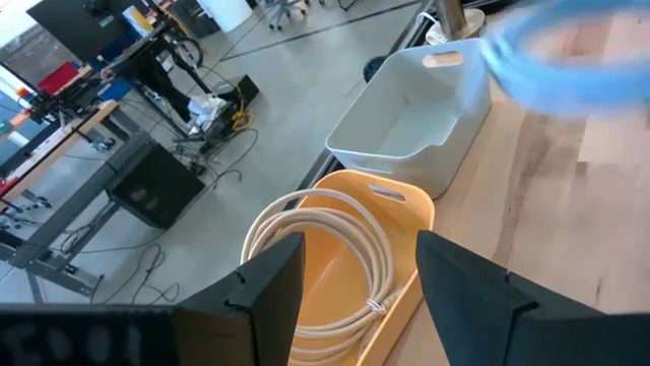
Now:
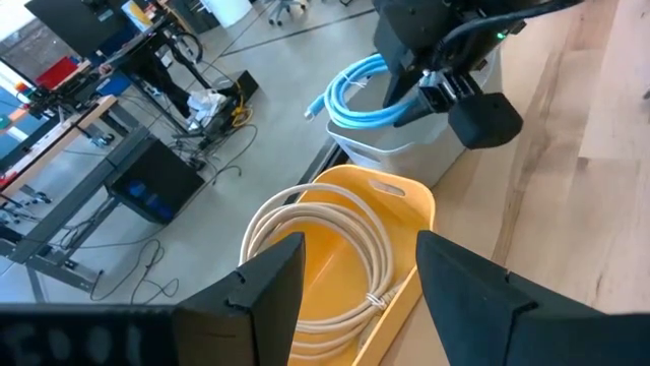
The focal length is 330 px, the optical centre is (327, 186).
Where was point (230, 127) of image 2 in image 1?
[230, 131]
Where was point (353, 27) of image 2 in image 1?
[353, 32]
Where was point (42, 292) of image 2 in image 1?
[41, 297]
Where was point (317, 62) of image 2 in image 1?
[317, 66]
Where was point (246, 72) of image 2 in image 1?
[246, 77]
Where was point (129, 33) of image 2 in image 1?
[130, 38]
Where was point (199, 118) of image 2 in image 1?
[199, 122]
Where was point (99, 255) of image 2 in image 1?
[99, 260]
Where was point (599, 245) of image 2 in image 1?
[599, 250]
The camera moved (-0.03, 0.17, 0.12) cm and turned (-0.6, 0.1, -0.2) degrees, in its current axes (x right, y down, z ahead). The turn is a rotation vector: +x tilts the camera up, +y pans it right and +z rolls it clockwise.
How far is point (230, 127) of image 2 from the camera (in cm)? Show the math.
Same point in image 1: (230, 131)
Lens distortion: small
With the camera's turn undone = (230, 131) rotated by (0.6, -0.1, 0.2) degrees = (229, 127)
Disparity in x = 229 - 230 = -1 px, too small to triangulate
Depth by eye ≈ 319.7 cm
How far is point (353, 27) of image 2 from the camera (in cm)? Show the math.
Same point in image 1: (353, 32)
Lens distortion: small
With the camera's turn undone = (353, 32) rotated by (0.6, -0.1, 0.2) degrees = (353, 28)
Disparity in y = 28 - 27 = 1 px, too small to triangulate
Depth by eye ≈ 331.1 cm
